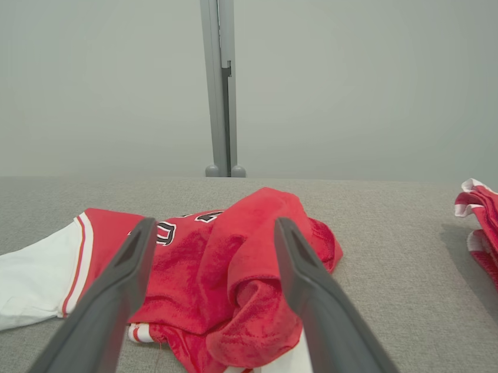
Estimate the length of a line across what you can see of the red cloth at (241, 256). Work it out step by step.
Actual span ≈ 15.5 cm
Edges: (185, 367), (275, 190)
Apparent span = sqrt((275 - 185)^2 + (367 - 190)^2) = 199 px
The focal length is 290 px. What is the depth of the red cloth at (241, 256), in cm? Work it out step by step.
Distance from the camera = focal length * actual span / apparent span = 290 * 15.5 / 199 = 22.6 cm
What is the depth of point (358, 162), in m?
0.724
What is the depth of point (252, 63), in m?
0.656
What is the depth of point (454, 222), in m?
0.331
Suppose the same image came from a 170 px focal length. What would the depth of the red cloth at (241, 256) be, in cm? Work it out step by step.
Distance from the camera = focal length * actual span / apparent span = 170 * 15.5 / 199 = 13.2 cm
